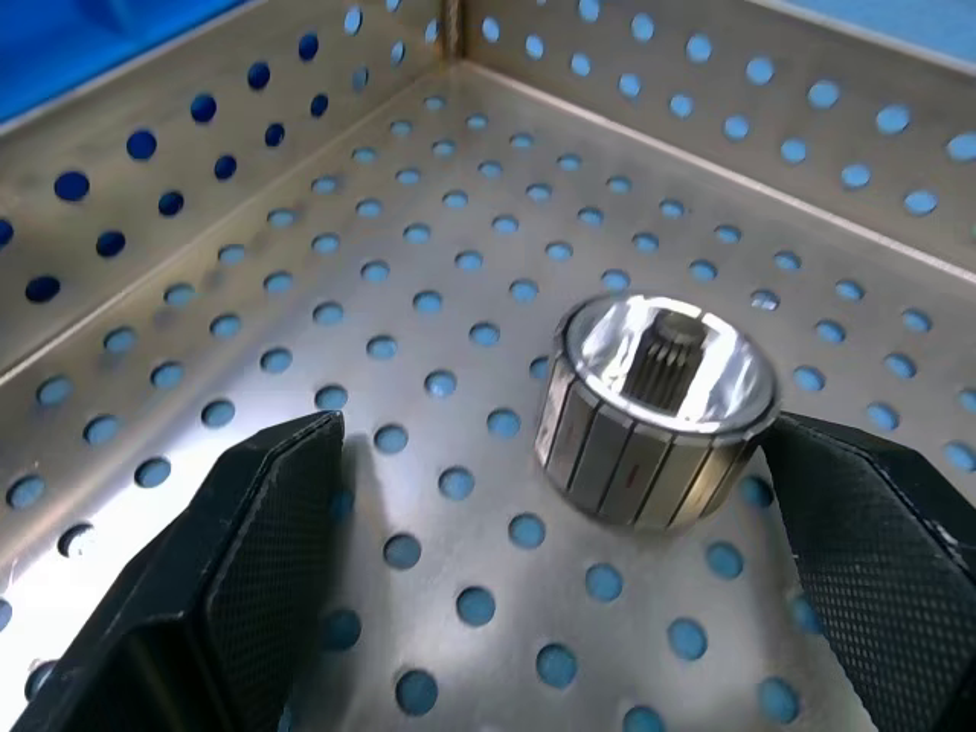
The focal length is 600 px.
Input: The short silvery metal roller: how wide? Roughly is fine.
Output: Approximately 3 cm
Input: distance from camera to the short silvery metal roller? Roughly is fine.
Output: Approximately 9 cm
